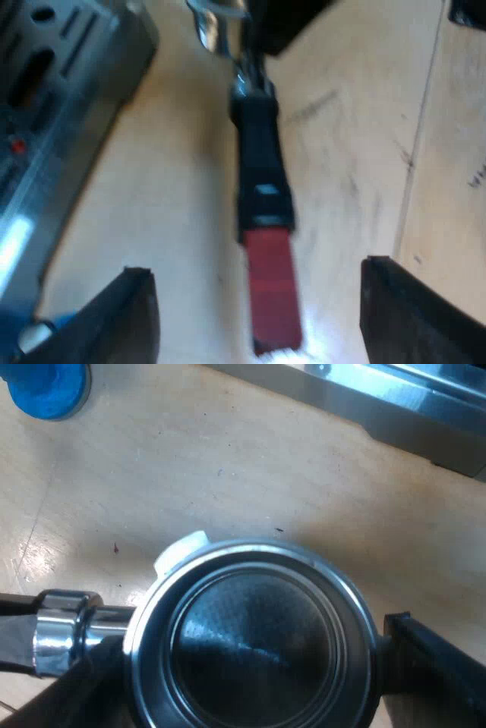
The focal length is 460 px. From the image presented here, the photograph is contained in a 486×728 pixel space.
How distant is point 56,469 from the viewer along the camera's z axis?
0.29m

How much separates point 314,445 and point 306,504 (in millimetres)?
34

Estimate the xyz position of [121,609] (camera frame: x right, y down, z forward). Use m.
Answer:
(-0.038, 0.016, 0.138)

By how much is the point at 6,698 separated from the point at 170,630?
0.787ft

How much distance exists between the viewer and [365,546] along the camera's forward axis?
0.27 m

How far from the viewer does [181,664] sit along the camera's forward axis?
0.393 ft

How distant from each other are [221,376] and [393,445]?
0.11 m

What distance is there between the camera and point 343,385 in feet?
0.71

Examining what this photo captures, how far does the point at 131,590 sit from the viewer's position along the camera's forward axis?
0.29 metres

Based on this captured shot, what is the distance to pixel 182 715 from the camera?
0.374 feet

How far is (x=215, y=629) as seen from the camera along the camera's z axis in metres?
0.12

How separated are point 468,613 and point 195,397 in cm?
20.1

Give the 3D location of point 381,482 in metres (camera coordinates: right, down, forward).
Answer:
(0.075, -0.042, 0.265)

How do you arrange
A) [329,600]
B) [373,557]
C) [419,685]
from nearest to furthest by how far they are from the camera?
[419,685], [329,600], [373,557]

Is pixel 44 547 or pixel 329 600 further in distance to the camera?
pixel 44 547

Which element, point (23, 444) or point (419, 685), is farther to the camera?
point (23, 444)

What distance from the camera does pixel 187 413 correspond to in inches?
11.10

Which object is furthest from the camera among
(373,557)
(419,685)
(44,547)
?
(44,547)

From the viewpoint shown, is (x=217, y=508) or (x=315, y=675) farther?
(x=217, y=508)

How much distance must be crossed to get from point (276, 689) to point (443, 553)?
17.6 centimetres

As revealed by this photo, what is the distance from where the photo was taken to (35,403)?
280mm

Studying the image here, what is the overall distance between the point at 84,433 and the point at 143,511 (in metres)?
0.06

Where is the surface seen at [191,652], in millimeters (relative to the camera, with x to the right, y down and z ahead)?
(-15, 25, 121)
